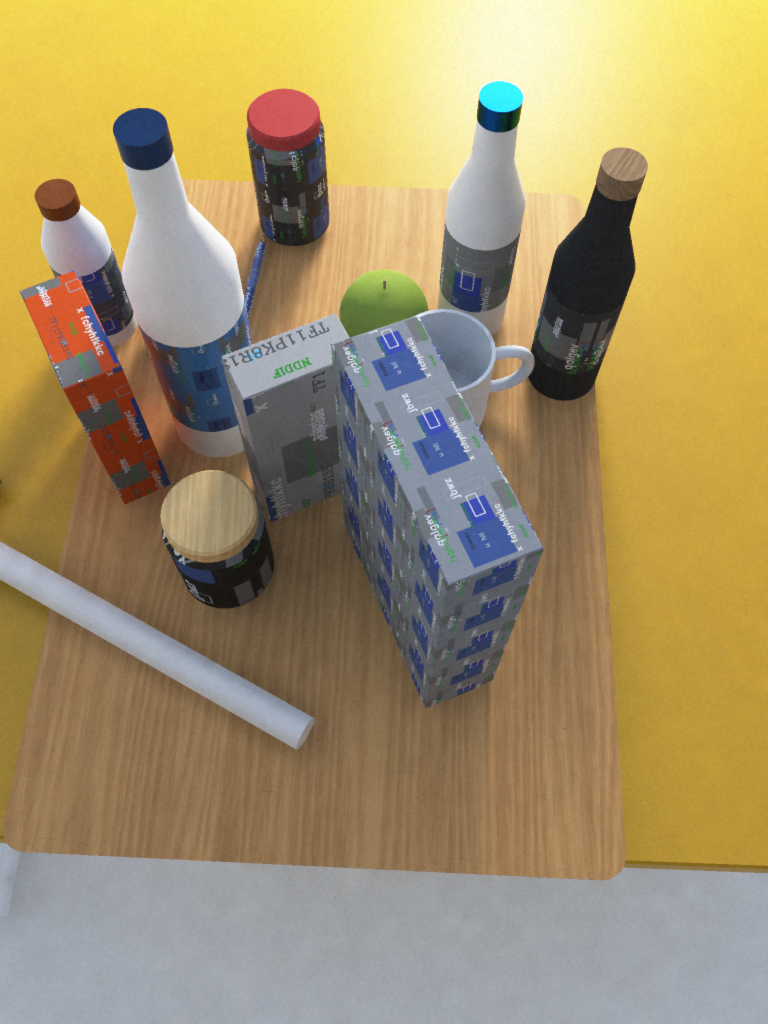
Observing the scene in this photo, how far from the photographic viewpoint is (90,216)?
2.363 ft

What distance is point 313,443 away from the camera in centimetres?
67.0

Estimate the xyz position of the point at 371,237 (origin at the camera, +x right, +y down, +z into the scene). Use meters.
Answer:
(-0.012, -0.257, 0.876)

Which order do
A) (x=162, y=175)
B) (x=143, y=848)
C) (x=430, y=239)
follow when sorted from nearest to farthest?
(x=162, y=175)
(x=143, y=848)
(x=430, y=239)

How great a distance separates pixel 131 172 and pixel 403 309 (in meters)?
0.279

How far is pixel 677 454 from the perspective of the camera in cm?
77.6

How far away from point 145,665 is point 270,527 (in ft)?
0.466

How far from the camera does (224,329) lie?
636mm

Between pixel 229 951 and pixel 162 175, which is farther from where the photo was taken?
pixel 229 951

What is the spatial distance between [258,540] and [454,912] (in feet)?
3.452

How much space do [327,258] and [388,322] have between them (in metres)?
0.145

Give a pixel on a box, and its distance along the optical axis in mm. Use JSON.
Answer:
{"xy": [428, 510], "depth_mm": 482}

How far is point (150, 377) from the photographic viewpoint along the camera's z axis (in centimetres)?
80.4

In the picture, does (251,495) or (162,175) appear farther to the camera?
(251,495)

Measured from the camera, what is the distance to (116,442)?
67.6cm

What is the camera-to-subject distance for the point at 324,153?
800 millimetres

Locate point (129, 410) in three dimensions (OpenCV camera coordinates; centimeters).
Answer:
(-17.7, -7.1, 65.3)

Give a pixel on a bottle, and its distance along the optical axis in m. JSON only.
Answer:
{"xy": [588, 283], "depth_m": 0.668}

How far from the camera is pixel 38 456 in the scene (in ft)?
2.529
